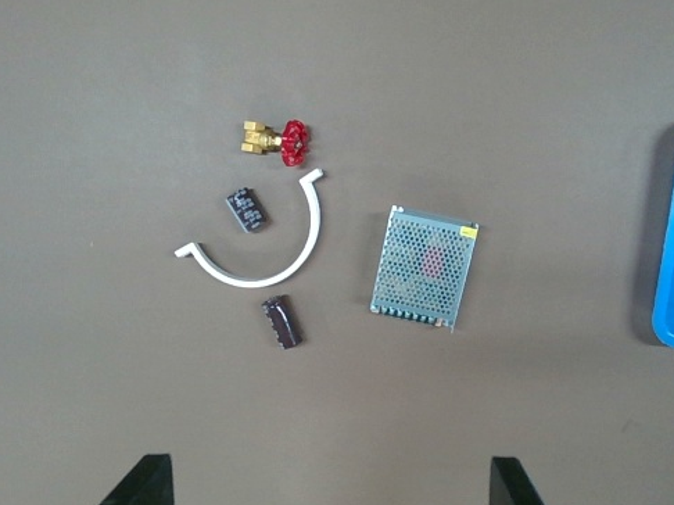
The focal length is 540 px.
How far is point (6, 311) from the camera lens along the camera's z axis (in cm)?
69.6

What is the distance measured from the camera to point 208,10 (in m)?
0.636

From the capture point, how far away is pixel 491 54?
61.3cm

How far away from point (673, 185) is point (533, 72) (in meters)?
0.211

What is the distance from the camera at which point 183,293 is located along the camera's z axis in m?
0.675

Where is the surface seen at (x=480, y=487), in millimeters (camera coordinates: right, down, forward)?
(185, 304, 668)

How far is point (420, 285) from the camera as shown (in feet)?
2.018

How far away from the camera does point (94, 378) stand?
0.696 meters

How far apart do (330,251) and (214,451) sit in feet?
0.996

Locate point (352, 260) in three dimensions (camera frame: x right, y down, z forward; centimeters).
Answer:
(2.0, 1.0, 65.2)

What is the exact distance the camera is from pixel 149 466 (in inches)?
5.55

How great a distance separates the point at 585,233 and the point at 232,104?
44.4 cm

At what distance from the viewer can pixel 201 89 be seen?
646 mm

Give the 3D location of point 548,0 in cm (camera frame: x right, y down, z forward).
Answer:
(23.7, -28.1, 60.2)

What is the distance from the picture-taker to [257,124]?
0.624 metres

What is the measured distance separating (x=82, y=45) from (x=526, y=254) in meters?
0.577

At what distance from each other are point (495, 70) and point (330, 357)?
391 millimetres

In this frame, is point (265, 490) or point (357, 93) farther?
point (265, 490)

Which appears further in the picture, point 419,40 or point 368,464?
point 368,464

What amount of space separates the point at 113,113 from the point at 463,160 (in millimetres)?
418

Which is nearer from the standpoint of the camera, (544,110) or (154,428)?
(544,110)
